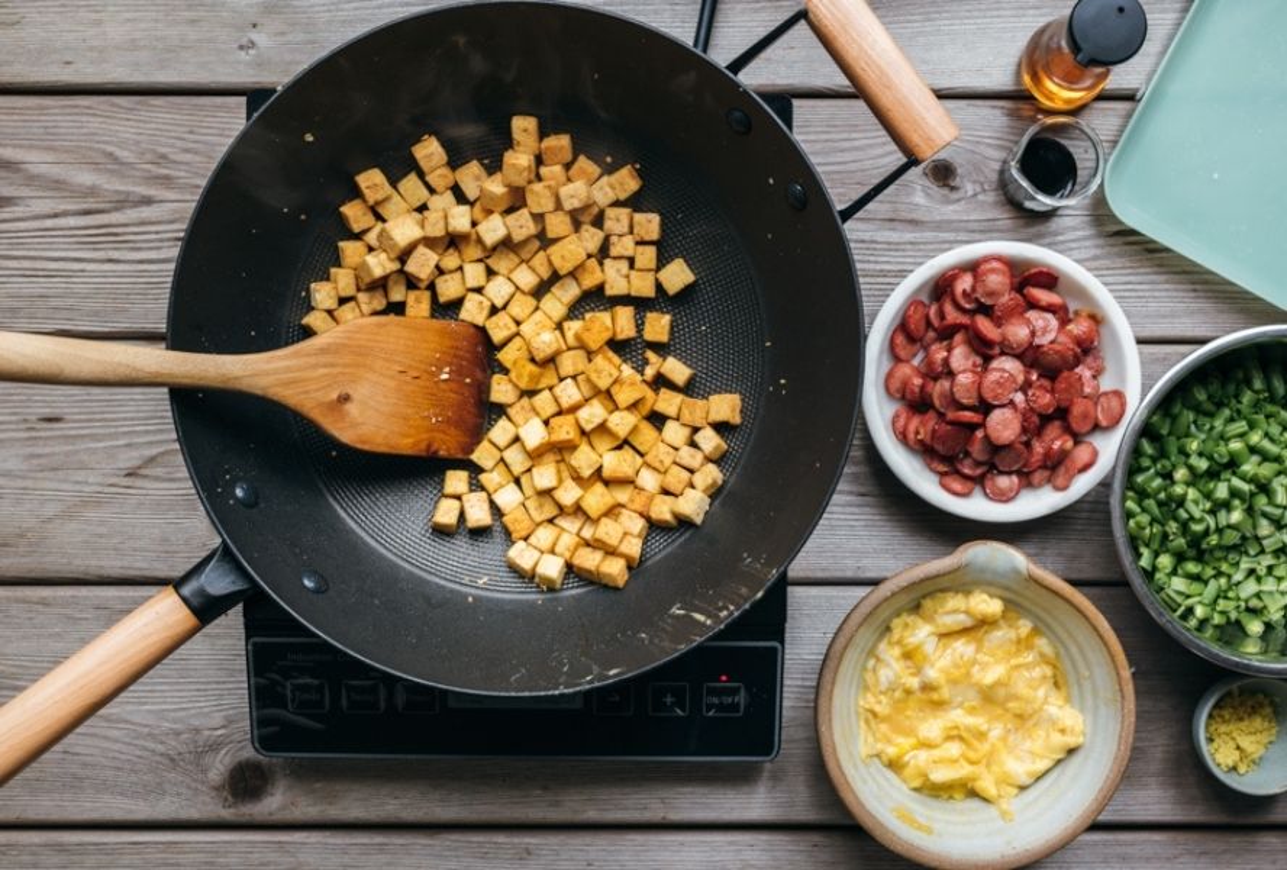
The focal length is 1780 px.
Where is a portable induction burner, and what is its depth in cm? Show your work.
Location: (584, 722)
Opposite edges: (254, 693), (781, 688)
Apparent size = sqrt((781 - 254)^2 + (693 - 688)^2) = 527 px
Actual size: about 28.7 cm
Depth = focal length * actual size / apparent size = 1780 * 28.7 / 527 = 96.9 cm
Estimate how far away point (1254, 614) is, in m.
0.96
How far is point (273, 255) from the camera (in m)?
0.97
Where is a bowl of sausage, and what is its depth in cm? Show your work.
Location: (999, 380)
Opposite edges: (961, 514), (1039, 247)
Apparent size = sqrt((1039 - 961)^2 + (514 - 247)^2) = 278 px
Actual size: about 15.0 cm
Depth = focal length * actual size / apparent size = 1780 * 15.0 / 278 = 96.0 cm
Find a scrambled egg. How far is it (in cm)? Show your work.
Location: (967, 701)
Opposite edges: (877, 645), (1060, 759)
Apparent size = sqrt((1060 - 877)^2 + (759 - 645)^2) = 216 px
Actual size: about 11.6 cm
Depth = focal length * actual size / apparent size = 1780 * 11.6 / 216 = 95.6 cm
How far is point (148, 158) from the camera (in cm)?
99.1
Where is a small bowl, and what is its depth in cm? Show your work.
Location: (1109, 380)
Opposite edges: (886, 461), (1115, 299)
Apparent size = sqrt((1115 - 886)^2 + (461 - 299)^2) = 281 px
Actual size: about 15.1 cm
Depth = focal length * actual size / apparent size = 1780 * 15.1 / 281 = 95.7 cm
